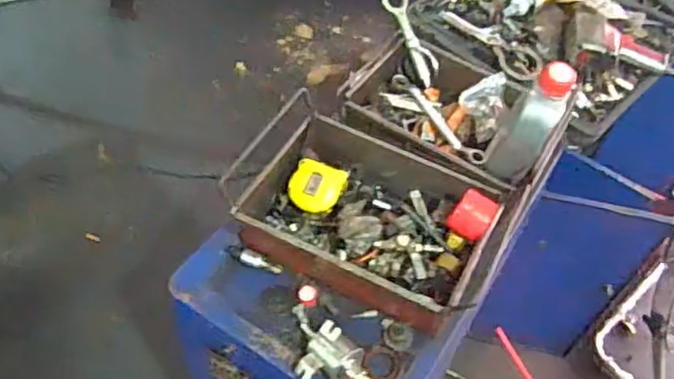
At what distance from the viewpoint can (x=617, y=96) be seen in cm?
121.5

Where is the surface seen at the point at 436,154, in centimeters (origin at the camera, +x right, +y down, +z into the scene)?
(15.9, -5.6, 99.1)

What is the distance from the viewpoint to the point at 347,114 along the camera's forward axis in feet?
3.49

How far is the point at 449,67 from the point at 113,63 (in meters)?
1.74

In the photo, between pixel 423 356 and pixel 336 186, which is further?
pixel 336 186

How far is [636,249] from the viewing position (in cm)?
127.6

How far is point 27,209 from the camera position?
6.889 ft

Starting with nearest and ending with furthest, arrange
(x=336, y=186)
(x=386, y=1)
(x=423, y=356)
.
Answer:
(x=423, y=356)
(x=336, y=186)
(x=386, y=1)

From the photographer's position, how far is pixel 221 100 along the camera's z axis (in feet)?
7.96

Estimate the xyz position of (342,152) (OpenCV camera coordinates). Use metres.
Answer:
(0.009, -0.063, 1.067)

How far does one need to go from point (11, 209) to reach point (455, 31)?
1594 millimetres

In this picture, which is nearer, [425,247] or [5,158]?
[425,247]

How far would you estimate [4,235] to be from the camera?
207.7 cm

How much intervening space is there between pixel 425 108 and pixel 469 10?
0.40 m

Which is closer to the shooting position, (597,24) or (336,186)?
(336,186)

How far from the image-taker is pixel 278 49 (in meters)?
2.69

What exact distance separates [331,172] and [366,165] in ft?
0.33

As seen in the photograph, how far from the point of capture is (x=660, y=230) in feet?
4.12

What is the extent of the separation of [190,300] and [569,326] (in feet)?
3.10

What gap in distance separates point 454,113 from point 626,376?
1.12m

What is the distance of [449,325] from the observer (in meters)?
0.86

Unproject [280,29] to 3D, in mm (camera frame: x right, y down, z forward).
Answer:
(-260, -730, 2834)

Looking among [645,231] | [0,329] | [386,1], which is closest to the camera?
[386,1]
